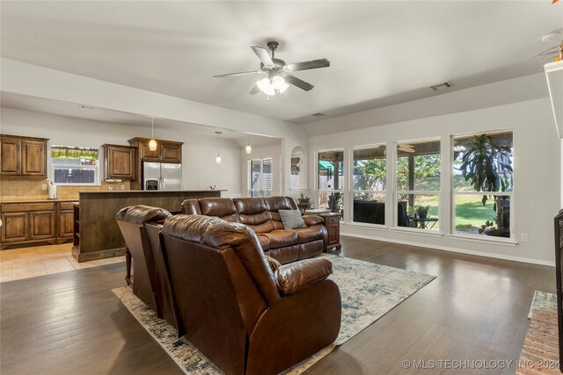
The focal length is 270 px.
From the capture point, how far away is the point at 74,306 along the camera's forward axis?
2.80m

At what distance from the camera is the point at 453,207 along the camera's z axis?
5.32 metres

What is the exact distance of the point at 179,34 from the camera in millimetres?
3016

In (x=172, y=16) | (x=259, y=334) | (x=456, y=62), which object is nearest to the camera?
(x=259, y=334)

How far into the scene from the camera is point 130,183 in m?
7.11

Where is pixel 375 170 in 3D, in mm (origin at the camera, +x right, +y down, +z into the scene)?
(2256, -403, 6574)

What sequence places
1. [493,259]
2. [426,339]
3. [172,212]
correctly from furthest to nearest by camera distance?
[172,212] > [493,259] > [426,339]

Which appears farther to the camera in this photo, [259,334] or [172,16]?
[172,16]

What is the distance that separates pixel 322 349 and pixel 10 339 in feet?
8.12

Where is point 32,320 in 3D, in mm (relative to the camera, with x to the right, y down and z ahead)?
(-2288, 1218, 2504)

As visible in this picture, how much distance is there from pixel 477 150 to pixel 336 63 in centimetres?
334

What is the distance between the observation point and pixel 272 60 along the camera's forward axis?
2.96 meters

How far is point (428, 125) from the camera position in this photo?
18.1 feet

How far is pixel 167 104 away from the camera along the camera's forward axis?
5000mm

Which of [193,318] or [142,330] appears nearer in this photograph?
[193,318]

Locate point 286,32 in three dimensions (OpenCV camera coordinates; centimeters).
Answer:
(5, -169, 298)

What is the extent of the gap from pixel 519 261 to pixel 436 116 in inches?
114

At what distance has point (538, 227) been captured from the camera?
4359mm

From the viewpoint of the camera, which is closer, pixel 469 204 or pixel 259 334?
pixel 259 334

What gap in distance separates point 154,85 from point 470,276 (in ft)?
18.2

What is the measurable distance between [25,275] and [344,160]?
6385 millimetres

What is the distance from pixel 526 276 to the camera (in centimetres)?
372

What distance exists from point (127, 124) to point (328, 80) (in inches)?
210
